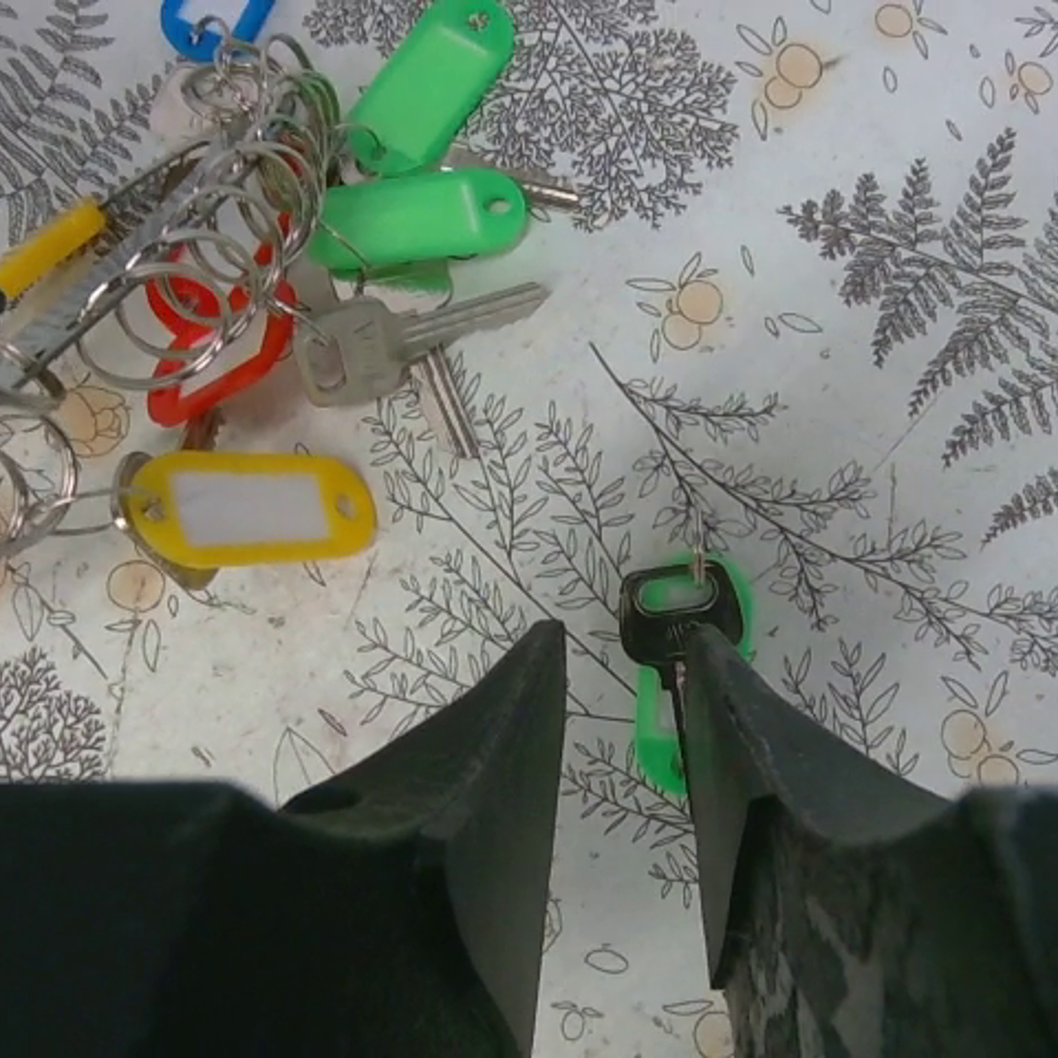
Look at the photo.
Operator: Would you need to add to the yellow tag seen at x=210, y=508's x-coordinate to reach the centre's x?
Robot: yes
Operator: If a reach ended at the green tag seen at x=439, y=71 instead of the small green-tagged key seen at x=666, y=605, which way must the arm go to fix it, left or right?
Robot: right
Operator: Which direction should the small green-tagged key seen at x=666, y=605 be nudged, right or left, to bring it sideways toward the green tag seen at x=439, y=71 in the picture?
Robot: left
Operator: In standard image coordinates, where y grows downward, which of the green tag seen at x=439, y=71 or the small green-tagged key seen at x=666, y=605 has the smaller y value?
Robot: the green tag
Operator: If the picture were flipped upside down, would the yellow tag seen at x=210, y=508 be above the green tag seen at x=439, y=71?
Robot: yes
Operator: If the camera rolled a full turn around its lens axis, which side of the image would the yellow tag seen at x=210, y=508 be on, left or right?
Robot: left
